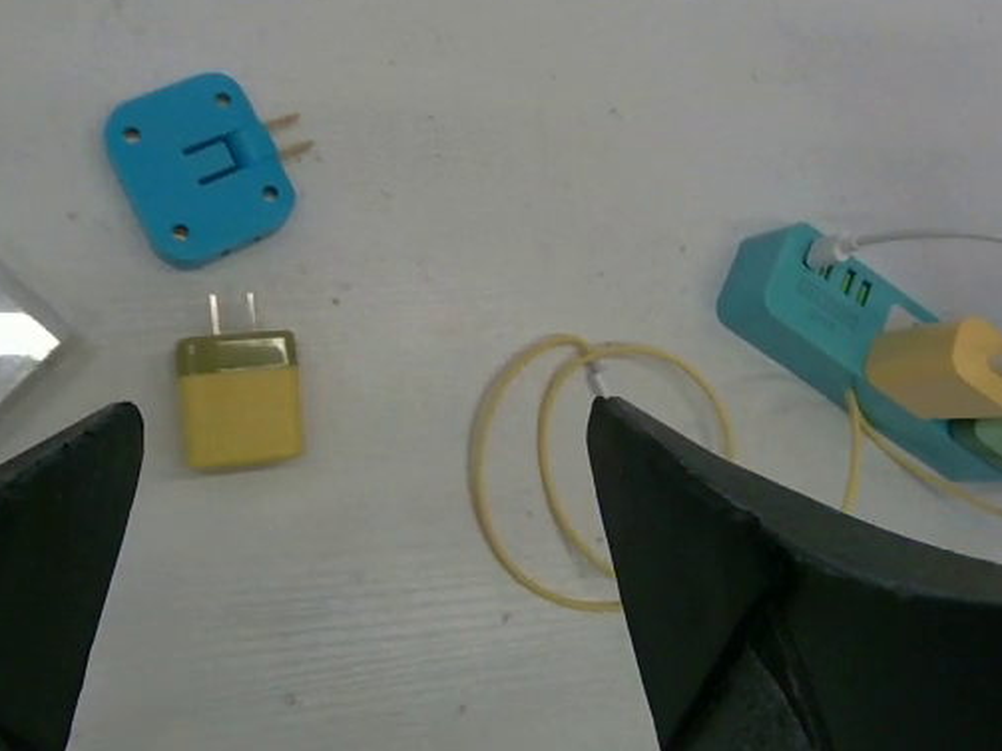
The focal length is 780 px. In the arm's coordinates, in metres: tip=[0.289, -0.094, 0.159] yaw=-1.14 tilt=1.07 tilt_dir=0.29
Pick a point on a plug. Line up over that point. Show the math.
Plug: pixel (240, 375)
Spot straight below the gripper: (287, 425)
Gap right in the image: about -0.017 m
Gap up in the image: about 0.016 m
Image right, in the arm's axes = (cos(yaw), sin(yaw)) = (cos(-1.14), sin(-1.14)) = (0.418, -0.909)
Image up, in the arm's axes = (-sin(yaw), cos(yaw)) = (0.909, 0.418)
Move = gap right * image right + gap up * image up = -0.017 * (0.418, -0.909) + 0.016 * (0.909, 0.418) = (0.007, 0.022) m
Target = tip + move = (0.289, -0.094) + (0.007, 0.022) = (0.296, -0.072) m
Length of the move = sqrt(0.007^2 + 0.022^2) = 0.023 m
Lined up to begin with (within 0.02 m)? 0.023 >= 0.02, so no
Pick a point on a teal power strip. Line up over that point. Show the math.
Teal power strip: pixel (809, 319)
Spot straight below the gripper: (287, 425)
Gap right in the image: about 0.218 m
Gap up in the image: about 0.046 m
Image right, in the arm's axes = (cos(yaw), sin(yaw)) = (cos(-1.14), sin(-1.14)) = (0.418, -0.909)
Image up, in the arm's axes = (-sin(yaw), cos(yaw)) = (0.909, 0.418)
Move = gap right * image right + gap up * image up = 0.218 * (0.418, -0.909) + 0.046 * (0.909, 0.418) = (0.133, -0.179) m
Target = tip + move = (0.289, -0.094) + (0.133, -0.179) = (0.422, -0.273) m
Length of the move = sqrt(0.133^2 + (-0.179)^2) = 0.223 m
Lined up to begin with (within 0.02 m)? 0.223 >= 0.02, so no
